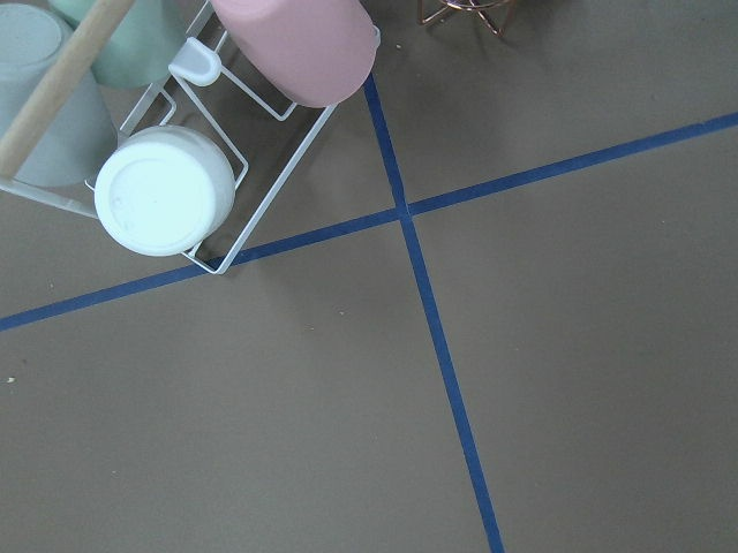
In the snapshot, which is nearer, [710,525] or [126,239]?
[126,239]

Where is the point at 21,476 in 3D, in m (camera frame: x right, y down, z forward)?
(-0.281, 0.159, 0.430)

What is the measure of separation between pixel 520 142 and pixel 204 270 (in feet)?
0.869

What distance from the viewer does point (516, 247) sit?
0.409m

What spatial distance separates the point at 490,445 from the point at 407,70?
11.63 inches

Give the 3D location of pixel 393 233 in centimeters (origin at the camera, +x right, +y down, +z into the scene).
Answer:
(1.9, -3.6, 41.5)

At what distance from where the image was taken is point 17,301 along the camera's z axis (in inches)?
17.08

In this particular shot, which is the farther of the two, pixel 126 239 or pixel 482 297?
pixel 482 297

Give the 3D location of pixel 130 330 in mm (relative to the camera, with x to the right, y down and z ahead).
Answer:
(-190, 40, 427)

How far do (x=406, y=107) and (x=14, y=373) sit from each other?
380mm

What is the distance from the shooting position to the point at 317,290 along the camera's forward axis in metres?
0.418

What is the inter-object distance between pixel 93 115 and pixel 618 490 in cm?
44.2

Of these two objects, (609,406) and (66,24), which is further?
(609,406)

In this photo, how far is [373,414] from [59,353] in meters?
0.257

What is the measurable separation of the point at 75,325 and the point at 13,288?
6.1cm

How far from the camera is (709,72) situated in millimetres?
403

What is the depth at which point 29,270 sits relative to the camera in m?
0.434

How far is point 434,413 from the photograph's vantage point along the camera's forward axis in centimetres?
41.0

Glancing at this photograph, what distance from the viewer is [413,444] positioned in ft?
1.348

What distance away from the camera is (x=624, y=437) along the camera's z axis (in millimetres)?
401

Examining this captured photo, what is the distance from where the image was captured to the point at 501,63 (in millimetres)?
413
